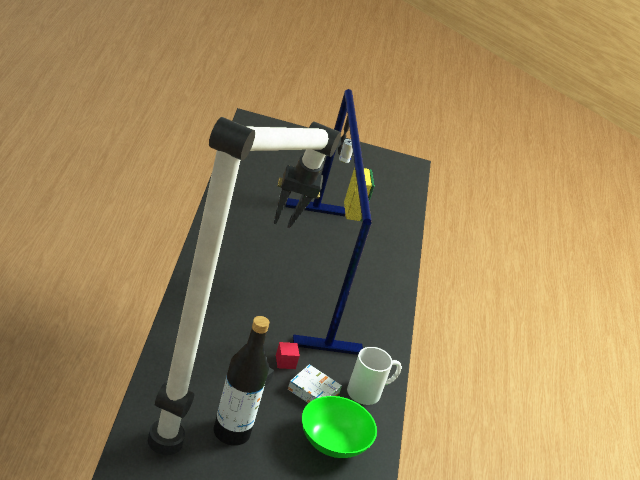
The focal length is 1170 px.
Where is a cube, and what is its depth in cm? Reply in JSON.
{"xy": [287, 355], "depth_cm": 251.8}
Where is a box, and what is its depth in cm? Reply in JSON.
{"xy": [313, 385], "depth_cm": 248.0}
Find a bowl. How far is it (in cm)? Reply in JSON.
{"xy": [338, 426], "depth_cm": 243.3}
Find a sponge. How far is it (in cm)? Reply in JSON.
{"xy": [354, 195], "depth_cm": 259.0}
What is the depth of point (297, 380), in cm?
248.1
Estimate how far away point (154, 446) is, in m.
2.260
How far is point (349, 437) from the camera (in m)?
2.416
